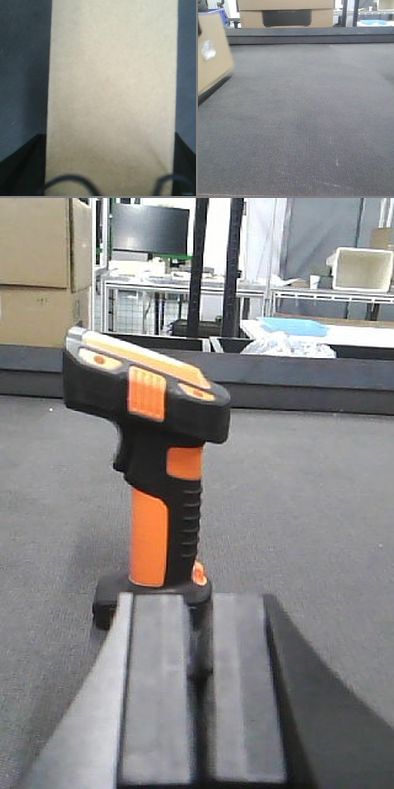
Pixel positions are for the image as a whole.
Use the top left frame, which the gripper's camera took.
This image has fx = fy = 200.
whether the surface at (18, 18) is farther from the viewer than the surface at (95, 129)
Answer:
yep
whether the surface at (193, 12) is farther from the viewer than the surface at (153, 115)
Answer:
yep
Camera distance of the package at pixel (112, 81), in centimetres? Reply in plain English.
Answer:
Around 8.5 centimetres.
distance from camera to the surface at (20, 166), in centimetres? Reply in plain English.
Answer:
I'd say 8.0 centimetres.
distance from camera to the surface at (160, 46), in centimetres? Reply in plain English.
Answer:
About 8.5 centimetres.
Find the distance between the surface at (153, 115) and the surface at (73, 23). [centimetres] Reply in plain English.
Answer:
It comes to 5.3 centimetres.
